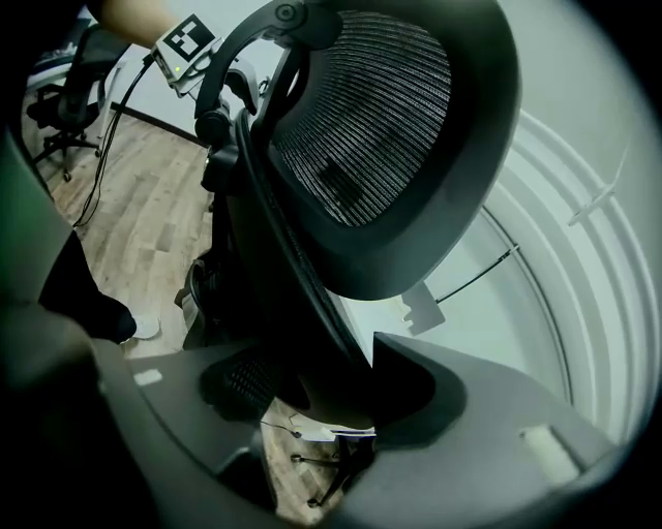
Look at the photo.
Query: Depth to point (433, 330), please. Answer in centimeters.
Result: ~102.6 cm
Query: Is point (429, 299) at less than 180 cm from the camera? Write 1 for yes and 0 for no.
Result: 1
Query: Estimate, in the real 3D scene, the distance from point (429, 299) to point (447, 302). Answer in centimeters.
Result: ~32.9 cm
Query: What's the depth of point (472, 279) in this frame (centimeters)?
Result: ~92.0 cm
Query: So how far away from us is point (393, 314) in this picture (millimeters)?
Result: ~883 mm
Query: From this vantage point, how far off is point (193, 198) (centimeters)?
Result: ~108.0 cm
